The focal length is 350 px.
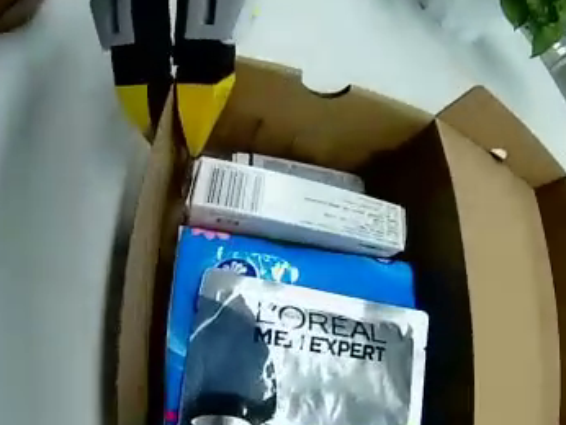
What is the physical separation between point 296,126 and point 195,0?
10.8 centimetres

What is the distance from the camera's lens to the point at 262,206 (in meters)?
0.17

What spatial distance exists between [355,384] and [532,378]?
14.0cm

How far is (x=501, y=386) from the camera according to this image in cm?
14.8

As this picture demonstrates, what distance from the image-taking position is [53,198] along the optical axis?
0.20 metres

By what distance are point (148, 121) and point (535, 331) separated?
281 mm

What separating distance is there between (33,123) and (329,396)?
0.28 metres

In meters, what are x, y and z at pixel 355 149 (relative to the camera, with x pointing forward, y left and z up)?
(0.236, -0.050, 0.045)

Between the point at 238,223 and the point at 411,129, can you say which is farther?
the point at 411,129

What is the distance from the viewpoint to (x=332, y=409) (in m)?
0.14

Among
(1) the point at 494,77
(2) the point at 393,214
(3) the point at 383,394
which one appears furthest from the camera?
(1) the point at 494,77

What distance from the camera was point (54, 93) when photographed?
23.4 cm

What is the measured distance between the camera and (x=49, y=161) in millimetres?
209

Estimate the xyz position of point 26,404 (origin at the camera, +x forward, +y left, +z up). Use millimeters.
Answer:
(137, 153, -102)

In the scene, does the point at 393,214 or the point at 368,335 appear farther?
the point at 393,214

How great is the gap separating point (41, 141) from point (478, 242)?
0.998ft

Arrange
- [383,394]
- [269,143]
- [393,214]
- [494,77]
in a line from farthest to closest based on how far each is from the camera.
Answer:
1. [494,77]
2. [269,143]
3. [393,214]
4. [383,394]

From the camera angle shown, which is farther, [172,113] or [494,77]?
[494,77]

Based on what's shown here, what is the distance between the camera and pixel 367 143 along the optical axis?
0.23 metres

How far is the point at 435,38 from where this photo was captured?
48.0 centimetres

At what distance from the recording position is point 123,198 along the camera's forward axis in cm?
21.6

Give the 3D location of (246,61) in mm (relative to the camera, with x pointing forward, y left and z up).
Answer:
(175, 19, 83)

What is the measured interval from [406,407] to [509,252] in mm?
126
